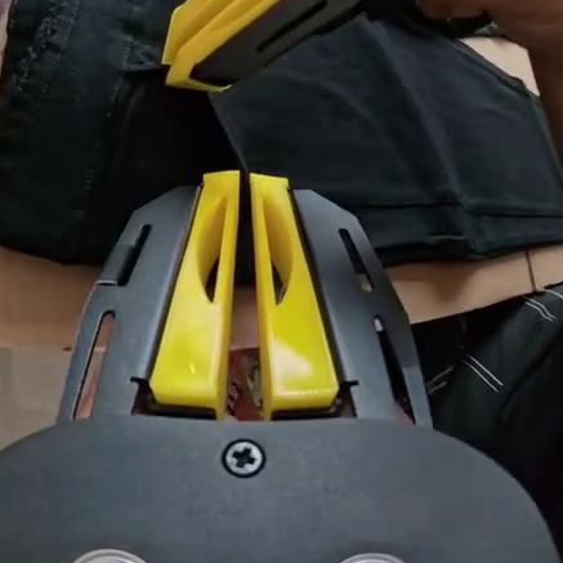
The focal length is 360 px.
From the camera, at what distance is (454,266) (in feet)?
1.231

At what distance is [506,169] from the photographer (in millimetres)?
441

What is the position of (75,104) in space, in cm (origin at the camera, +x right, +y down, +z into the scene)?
(-13.4, -10.9, 19.0)

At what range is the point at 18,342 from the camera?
0.612 ft

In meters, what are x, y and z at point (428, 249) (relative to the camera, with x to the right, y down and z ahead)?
(0.141, -0.025, 0.337)

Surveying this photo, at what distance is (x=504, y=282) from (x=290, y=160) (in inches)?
12.77

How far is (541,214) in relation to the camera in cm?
46.7

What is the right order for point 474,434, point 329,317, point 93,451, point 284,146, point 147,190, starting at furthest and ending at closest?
point 474,434
point 284,146
point 147,190
point 329,317
point 93,451

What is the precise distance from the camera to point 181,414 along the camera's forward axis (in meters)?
0.069

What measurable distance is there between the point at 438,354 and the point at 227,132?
0.337 meters

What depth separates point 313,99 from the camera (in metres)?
0.298

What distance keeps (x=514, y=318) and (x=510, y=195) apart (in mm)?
161

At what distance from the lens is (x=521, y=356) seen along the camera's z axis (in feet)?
1.210

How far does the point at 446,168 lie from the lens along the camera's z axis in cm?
35.7

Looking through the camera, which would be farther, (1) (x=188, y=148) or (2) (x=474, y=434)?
(2) (x=474, y=434)

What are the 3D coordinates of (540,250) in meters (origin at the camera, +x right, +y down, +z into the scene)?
(0.382, -0.020, 0.469)

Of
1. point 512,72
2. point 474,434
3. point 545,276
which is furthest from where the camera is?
point 512,72

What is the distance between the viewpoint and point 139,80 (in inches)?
8.37

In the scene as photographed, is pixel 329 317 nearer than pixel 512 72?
Yes

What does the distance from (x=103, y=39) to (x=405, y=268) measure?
326 mm

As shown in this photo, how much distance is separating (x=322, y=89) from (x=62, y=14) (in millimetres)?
237

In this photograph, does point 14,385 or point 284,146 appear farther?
point 14,385

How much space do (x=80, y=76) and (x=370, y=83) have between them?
28.1 cm
